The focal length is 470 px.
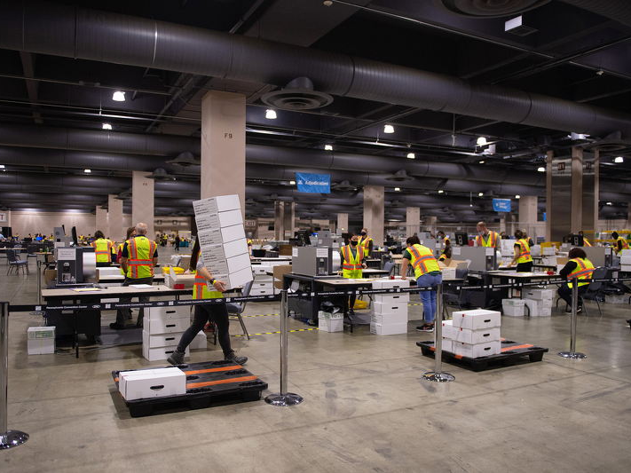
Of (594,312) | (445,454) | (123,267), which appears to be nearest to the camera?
(445,454)

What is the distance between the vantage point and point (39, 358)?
5916mm

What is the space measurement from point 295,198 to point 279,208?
3.41 meters

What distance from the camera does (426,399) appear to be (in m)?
4.40

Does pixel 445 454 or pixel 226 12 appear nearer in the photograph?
pixel 445 454

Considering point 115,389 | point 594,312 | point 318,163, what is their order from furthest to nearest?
point 318,163
point 594,312
point 115,389

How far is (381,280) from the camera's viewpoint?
305 inches

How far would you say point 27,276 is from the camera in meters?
17.0

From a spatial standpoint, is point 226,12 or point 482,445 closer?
point 482,445

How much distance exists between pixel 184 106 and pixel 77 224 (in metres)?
40.4

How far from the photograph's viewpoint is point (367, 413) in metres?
4.05

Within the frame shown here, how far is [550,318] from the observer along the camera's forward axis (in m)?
9.18

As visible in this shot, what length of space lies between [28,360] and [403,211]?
39202 millimetres

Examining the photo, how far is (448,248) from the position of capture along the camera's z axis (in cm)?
944

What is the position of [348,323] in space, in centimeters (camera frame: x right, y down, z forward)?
(57, 151, 806)

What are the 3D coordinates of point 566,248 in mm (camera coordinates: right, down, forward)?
(7114, 352, 13097)

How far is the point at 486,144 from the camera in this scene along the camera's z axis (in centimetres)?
1466

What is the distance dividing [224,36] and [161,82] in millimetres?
3618

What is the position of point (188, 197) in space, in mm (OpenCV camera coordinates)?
(-8166, -2514, 30042)

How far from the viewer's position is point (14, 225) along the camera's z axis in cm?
4336

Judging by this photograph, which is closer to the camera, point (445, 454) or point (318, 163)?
point (445, 454)

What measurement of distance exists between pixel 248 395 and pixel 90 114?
985cm

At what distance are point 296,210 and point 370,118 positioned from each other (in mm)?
29876
